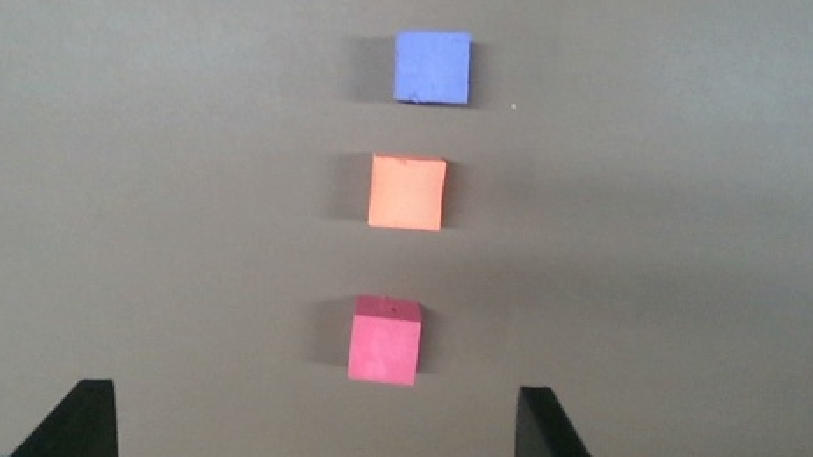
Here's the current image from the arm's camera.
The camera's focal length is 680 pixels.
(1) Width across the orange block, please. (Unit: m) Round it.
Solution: 0.06 m
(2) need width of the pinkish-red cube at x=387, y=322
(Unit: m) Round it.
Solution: 0.06 m
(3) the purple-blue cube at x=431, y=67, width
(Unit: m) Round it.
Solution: 0.06 m
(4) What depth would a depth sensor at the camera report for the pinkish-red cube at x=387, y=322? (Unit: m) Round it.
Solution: 0.60 m
